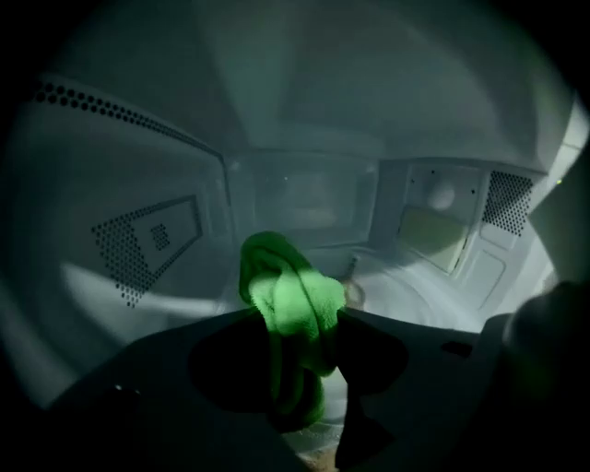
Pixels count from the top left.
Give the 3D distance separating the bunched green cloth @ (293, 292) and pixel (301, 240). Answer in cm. 19.7 cm.
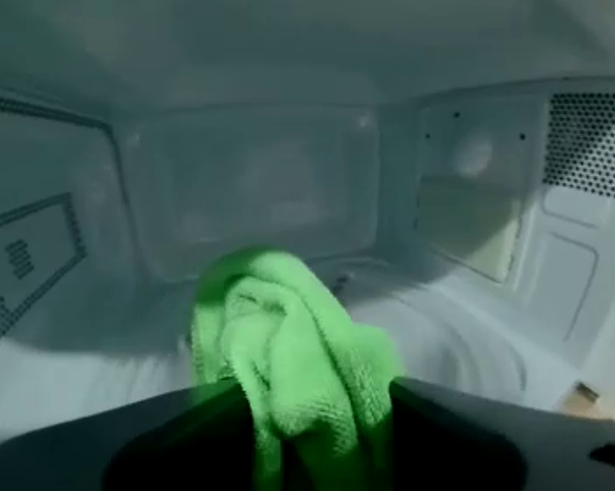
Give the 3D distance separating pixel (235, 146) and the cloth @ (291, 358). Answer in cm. 23.0 cm.
